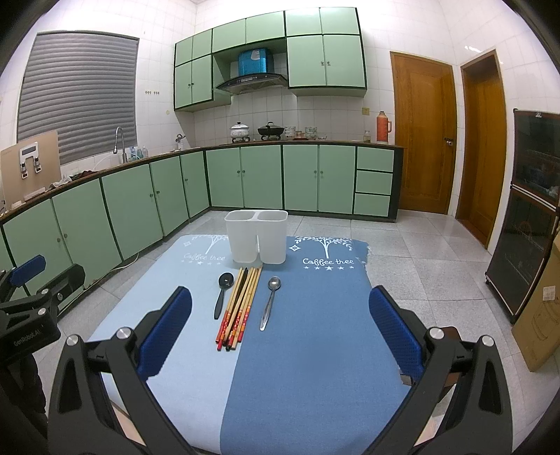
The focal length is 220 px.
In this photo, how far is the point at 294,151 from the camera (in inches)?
79.23

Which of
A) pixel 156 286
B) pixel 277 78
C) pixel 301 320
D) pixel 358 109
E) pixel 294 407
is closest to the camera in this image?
pixel 294 407

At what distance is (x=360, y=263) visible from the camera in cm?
53.6

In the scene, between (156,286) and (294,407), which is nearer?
(294,407)

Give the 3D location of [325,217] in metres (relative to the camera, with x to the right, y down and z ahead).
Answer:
(0.469, -0.119, 2.196)

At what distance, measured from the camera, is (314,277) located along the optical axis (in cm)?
48.8

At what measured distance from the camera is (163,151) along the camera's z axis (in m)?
2.25

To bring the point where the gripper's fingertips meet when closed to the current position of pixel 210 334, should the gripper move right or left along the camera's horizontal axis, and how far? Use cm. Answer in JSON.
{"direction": "left", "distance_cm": 12.6}

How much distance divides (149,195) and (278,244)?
1.55 metres

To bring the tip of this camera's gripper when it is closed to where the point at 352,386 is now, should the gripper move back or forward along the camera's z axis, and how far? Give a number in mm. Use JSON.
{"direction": "forward", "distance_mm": 107}

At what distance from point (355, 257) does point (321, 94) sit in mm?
2245

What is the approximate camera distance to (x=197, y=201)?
227.1 centimetres

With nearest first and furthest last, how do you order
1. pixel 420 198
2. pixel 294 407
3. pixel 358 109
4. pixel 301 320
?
pixel 294 407, pixel 301 320, pixel 358 109, pixel 420 198

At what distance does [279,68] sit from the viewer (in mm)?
2121

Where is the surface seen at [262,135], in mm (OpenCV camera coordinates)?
(-201, -1059, 2272)

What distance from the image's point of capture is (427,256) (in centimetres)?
141.8

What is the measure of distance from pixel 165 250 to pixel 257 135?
1.79 m

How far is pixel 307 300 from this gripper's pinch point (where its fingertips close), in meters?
0.31

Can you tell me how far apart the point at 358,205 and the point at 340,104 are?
1.23 meters

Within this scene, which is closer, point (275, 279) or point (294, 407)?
point (294, 407)

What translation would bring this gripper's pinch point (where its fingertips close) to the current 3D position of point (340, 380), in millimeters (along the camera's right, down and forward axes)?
(87, 186, 119)

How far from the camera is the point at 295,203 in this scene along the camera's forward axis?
2.24 meters

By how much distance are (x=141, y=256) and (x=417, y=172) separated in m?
3.09

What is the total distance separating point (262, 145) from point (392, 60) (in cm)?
193.7

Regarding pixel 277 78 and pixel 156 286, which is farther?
pixel 277 78

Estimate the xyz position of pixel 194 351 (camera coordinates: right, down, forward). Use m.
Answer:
(-0.146, 0.207, 0.297)

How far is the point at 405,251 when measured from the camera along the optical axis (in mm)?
1502
